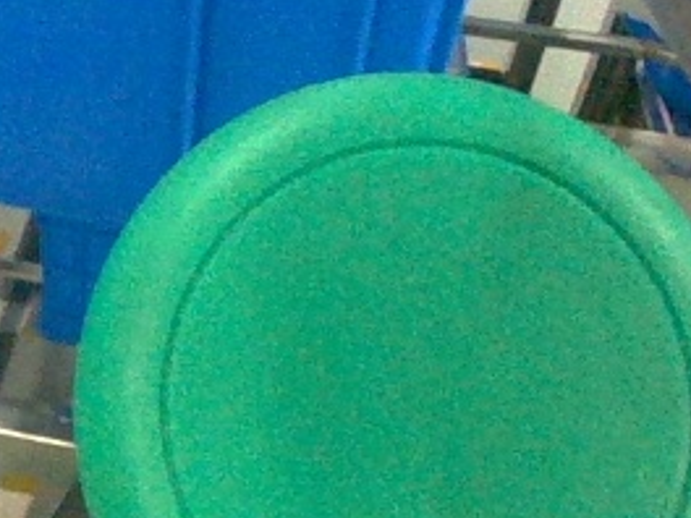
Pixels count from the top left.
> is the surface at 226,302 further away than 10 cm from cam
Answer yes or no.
No.
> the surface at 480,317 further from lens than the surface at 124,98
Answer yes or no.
No.
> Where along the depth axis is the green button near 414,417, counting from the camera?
6.7 cm.
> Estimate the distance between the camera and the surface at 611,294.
6.6 cm.
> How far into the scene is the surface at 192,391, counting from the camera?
6.3 cm.
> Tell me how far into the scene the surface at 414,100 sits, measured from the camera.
6.4 cm.
